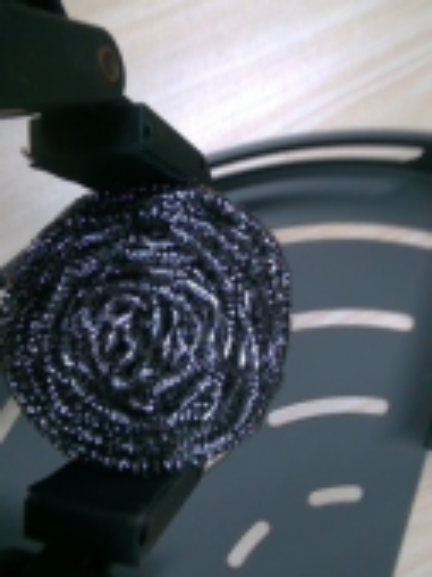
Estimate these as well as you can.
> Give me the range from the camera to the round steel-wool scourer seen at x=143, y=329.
7.5 cm.
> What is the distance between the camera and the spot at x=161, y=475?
8.0 cm.
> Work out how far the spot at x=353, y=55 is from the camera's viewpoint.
18.4 cm.
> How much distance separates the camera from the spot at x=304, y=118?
18.3 cm.
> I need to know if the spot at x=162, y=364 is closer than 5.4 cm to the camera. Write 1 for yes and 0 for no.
0
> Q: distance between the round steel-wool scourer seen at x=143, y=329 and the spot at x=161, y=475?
3.1 cm.
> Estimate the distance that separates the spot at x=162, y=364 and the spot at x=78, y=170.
4.1 cm.
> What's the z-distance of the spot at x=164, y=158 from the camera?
7.4 cm.
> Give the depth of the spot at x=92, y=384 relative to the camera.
7.6 cm.
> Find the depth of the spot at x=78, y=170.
7.6 cm.
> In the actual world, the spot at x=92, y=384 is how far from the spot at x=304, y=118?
16.1 cm.
